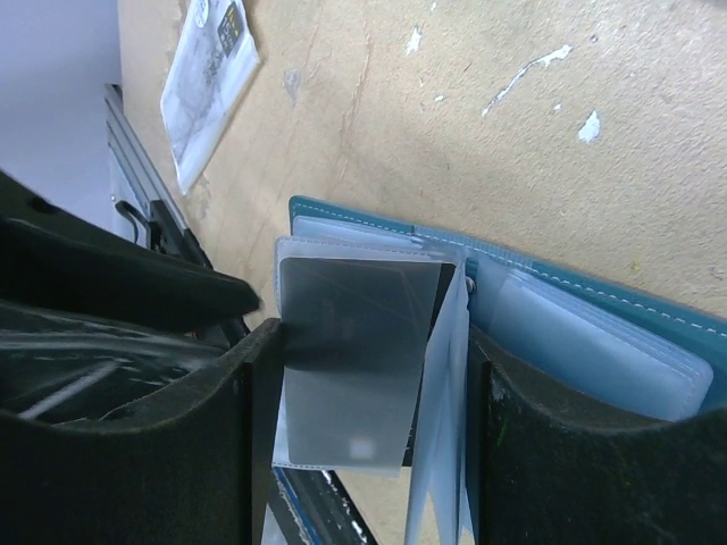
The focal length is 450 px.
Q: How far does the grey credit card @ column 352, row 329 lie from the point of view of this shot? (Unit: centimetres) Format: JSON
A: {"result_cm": 13.7}
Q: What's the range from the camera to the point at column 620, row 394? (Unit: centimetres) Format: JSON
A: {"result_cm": 10.9}
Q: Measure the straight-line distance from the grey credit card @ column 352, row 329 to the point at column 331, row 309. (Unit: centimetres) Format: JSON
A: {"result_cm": 0.9}
